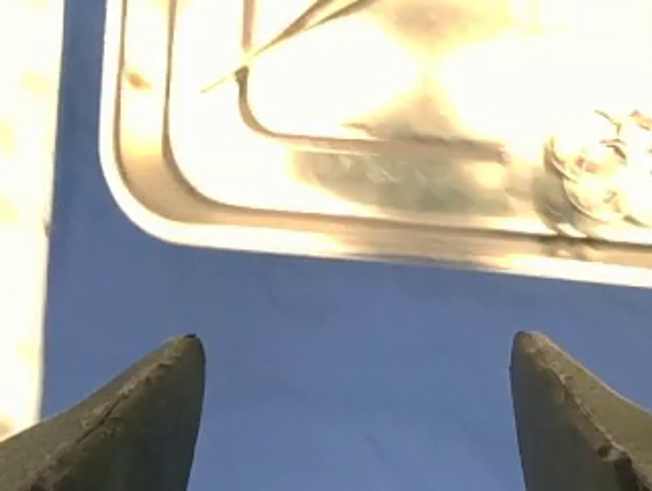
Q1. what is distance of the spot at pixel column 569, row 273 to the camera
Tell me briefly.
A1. 249 mm or so.

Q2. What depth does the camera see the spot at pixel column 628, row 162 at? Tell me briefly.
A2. Approximately 278 mm.

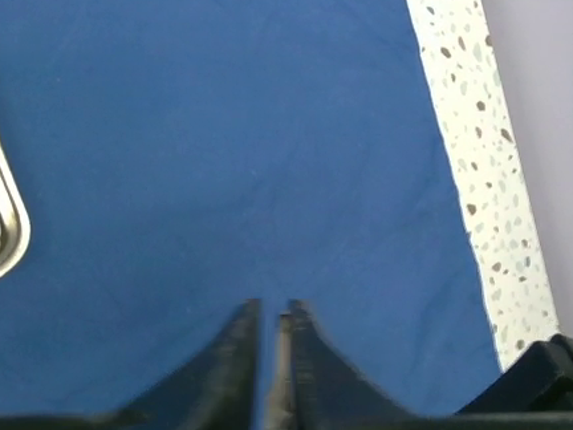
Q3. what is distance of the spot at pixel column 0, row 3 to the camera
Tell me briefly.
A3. 350 mm or so.

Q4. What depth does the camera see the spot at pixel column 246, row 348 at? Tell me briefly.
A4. Approximately 103 mm.

